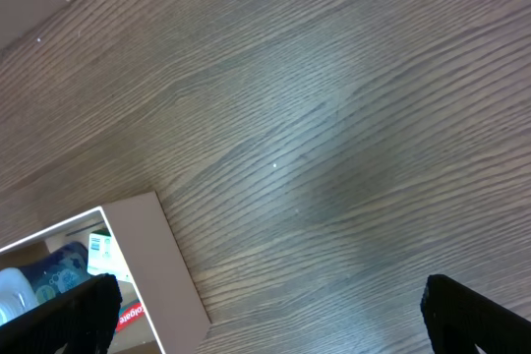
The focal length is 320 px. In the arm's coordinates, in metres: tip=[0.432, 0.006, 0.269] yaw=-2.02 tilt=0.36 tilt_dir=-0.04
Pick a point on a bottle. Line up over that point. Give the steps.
Bottle: pixel (26, 285)
Where the gripper would land: (303, 182)
Error right in the image: about -0.284 m
Error up in the image: about -0.105 m
Image right, in the arm's axes = (cos(yaw), sin(yaw)) = (cos(-2.02), sin(-2.02)) = (-0.434, -0.901)
Image up, in the arm's axes = (-sin(yaw), cos(yaw)) = (0.901, -0.434)
Move = error right * image right + error up * image up = -0.284 * (-0.434, -0.901) + (-0.105) * (0.901, -0.434) = (0.029, 0.301) m
Target = tip + move = (0.432, 0.006) + (0.029, 0.301) = (0.461, 0.307) m
Length of the move = sqrt(0.029^2 + 0.301^2) = 0.302 m
Lined up already (within 0.02 m)? 0.302 >= 0.02, so no
